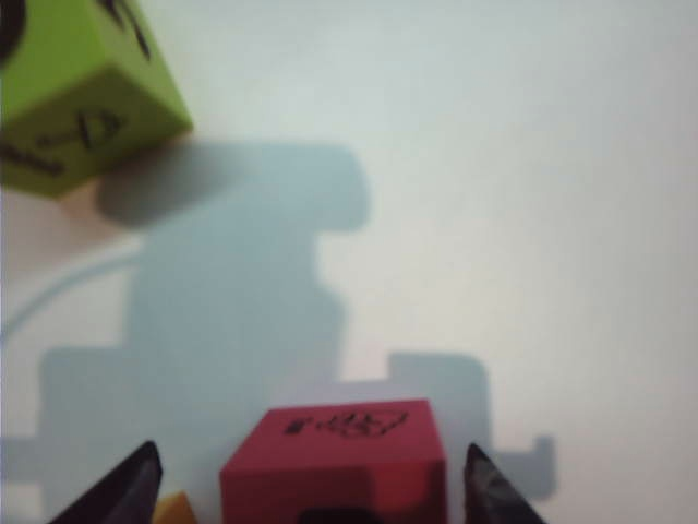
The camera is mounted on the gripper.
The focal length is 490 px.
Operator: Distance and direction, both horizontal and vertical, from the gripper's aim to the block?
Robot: right 0.004 m, then down 0.013 m
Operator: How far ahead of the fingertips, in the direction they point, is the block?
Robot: about 0.010 m
